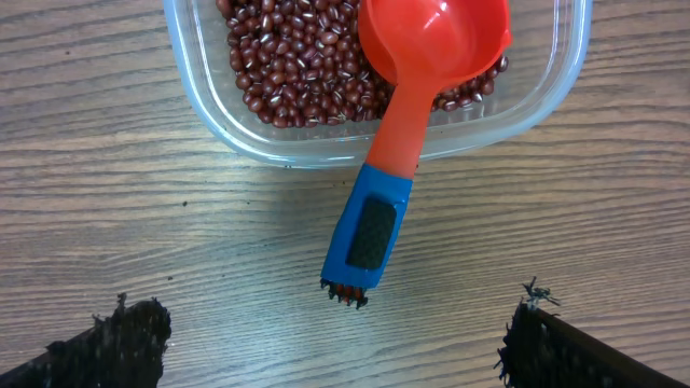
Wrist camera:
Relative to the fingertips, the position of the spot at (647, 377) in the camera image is lower.
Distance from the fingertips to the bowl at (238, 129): 3 in.
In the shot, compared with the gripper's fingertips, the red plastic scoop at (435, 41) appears higher.
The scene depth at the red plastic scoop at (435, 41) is 6 in.
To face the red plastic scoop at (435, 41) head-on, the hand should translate 1 in to the right and 3 in up.
